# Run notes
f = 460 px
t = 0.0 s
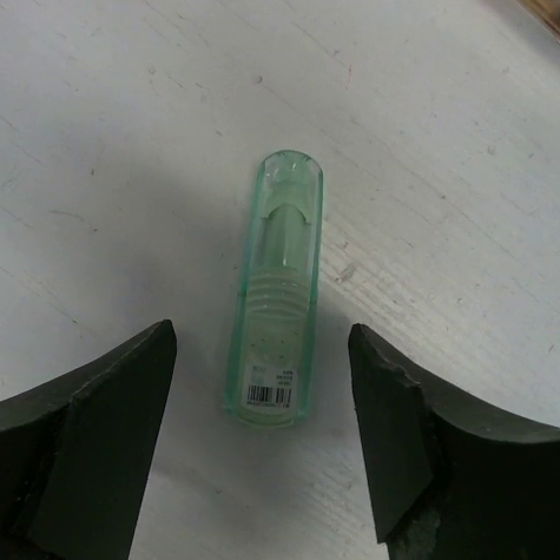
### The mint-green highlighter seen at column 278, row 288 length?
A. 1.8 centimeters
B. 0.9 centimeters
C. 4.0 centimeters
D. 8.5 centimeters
D

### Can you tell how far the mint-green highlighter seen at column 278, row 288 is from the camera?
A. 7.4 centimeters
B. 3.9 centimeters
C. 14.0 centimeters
C

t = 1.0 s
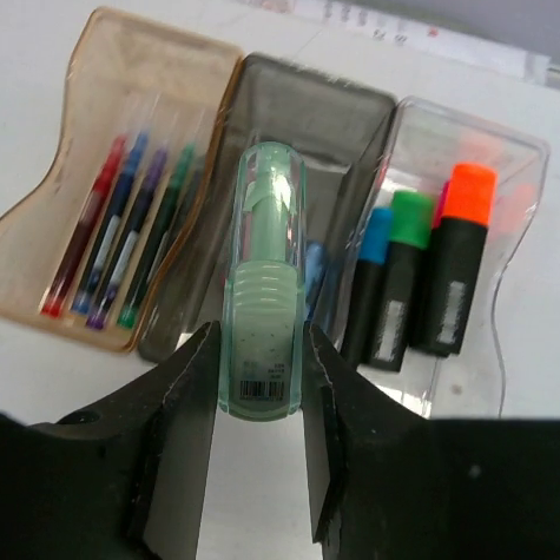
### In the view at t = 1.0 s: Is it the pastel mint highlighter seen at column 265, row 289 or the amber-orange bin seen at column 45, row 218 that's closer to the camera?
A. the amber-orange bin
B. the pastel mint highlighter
B

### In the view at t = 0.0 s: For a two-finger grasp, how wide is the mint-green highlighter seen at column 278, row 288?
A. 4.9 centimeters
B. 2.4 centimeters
B

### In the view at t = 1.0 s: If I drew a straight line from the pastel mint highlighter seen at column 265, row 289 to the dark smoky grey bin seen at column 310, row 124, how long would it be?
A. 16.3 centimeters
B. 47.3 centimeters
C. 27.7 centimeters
A

